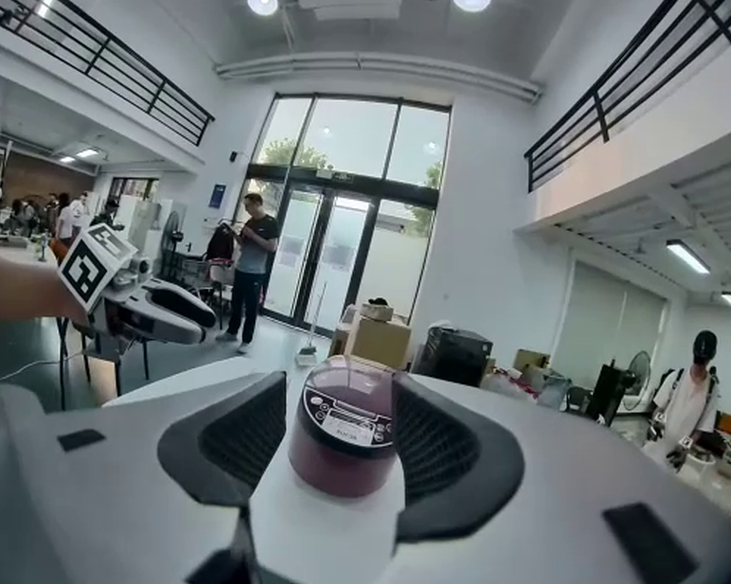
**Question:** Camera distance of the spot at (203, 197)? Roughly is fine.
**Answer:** Approx. 3.4 m

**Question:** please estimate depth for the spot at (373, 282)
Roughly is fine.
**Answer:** Approx. 3.5 m

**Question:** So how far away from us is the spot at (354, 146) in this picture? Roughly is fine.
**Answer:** Approx. 3.4 m

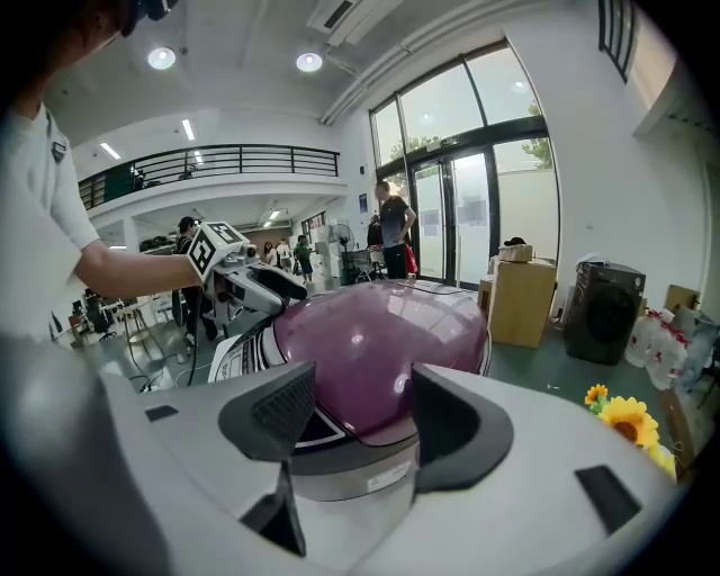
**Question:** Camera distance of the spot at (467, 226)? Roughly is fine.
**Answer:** Approx. 2.6 m

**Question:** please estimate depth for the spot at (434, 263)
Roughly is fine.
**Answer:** Approx. 3.3 m

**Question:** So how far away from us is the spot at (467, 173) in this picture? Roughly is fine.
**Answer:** Approx. 2.3 m

